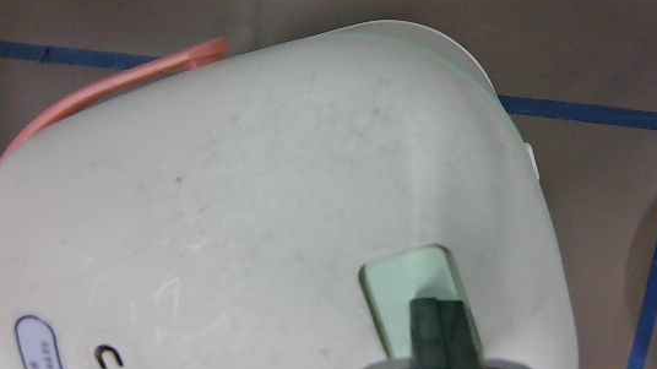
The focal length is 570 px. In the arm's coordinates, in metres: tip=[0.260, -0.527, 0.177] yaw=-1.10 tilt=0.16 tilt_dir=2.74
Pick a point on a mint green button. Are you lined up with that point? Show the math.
Mint green button: pixel (398, 293)
Where the gripper would land: (453, 171)
Gap right in the image ≈ -0.012 m
Gap up in the image ≈ 0.015 m, after correcting for the viewing angle (in raw pixels, the point is below the landing spot)
Image right, in the arm's axes = (cos(yaw), sin(yaw)) = (cos(-1.10), sin(-1.10)) = (0.454, -0.891)
Image up, in the arm's axes = (-sin(yaw), cos(yaw)) = (0.891, 0.454)
Move = gap right * image right + gap up * image up = -0.012 * (0.454, -0.891) + 0.015 * (0.891, 0.454) = (0.008, 0.018) m
Target = tip + move = (0.260, -0.527) + (0.008, 0.018) = (0.268, -0.509) m
Distance to move = sqrt(0.008^2 + 0.018^2) = 0.01970 m
Lined up (within 0.02 m)? 0.01970 < 0.02, so yes
